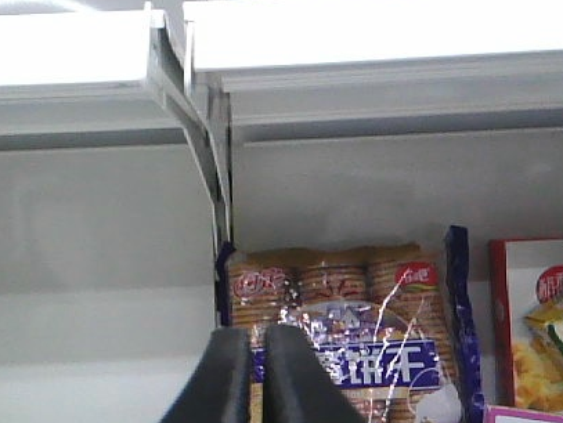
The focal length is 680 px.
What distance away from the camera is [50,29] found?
0.27 meters

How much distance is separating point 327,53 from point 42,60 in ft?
0.37

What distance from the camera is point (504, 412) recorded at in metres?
0.44

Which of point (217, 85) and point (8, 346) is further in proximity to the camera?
point (8, 346)

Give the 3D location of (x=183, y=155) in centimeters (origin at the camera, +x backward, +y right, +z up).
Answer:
(-61.0, -8.8, 5.0)

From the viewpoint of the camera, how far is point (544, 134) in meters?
0.61

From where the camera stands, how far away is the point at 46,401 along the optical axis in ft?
1.96

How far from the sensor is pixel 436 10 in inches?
11.80

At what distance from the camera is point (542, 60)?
1.067 feet

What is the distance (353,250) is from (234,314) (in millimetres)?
109

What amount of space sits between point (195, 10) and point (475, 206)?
375 mm

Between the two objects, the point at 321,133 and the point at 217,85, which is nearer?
the point at 217,85

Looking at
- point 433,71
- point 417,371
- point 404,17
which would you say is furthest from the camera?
point 417,371

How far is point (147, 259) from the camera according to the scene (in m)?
0.60

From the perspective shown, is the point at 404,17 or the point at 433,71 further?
the point at 433,71

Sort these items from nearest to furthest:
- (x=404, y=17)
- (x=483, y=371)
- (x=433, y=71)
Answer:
1. (x=404, y=17)
2. (x=433, y=71)
3. (x=483, y=371)

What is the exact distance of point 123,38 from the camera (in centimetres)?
27.4

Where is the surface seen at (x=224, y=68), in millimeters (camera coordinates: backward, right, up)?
(-295, -24, 62)

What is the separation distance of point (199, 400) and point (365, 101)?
0.39 metres

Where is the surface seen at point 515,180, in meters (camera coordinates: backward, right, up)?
(-0.614, 0.205, 0.027)

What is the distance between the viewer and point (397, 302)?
0.54 metres

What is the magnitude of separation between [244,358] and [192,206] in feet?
1.68

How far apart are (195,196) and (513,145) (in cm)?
28.2
